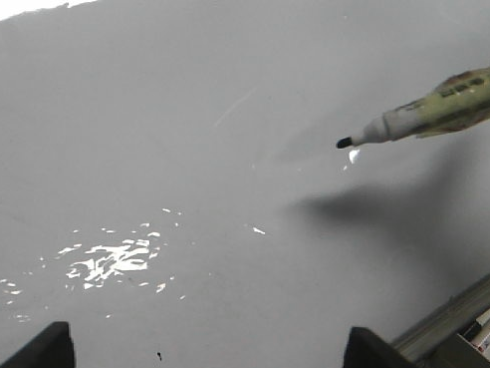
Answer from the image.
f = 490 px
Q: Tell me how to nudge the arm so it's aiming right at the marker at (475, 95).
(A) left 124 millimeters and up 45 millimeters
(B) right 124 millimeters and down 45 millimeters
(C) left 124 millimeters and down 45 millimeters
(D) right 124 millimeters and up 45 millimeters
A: (D)
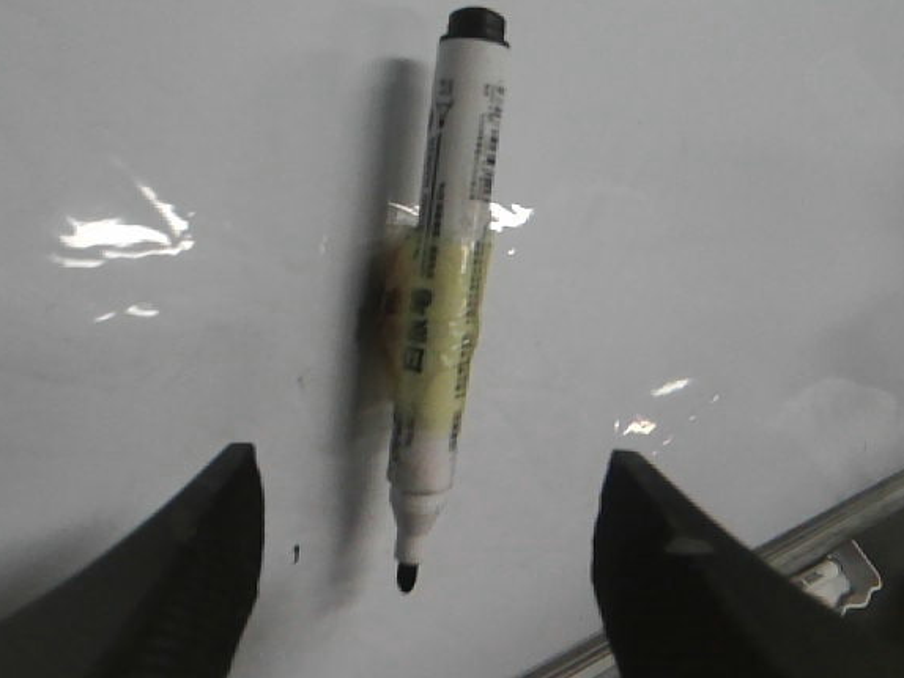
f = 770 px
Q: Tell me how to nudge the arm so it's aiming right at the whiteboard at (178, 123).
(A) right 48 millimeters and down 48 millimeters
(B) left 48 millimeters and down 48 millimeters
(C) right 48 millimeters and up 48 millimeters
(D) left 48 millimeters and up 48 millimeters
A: (D)
